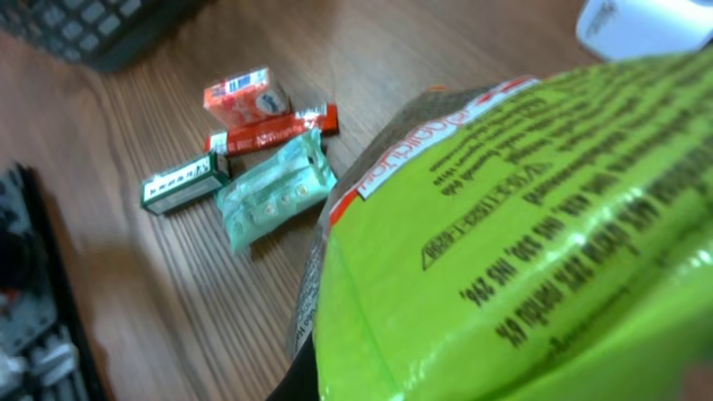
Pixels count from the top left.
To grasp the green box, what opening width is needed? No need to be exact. 0.04 meters
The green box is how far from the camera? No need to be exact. 0.37 meters
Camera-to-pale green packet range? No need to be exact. 0.33 meters
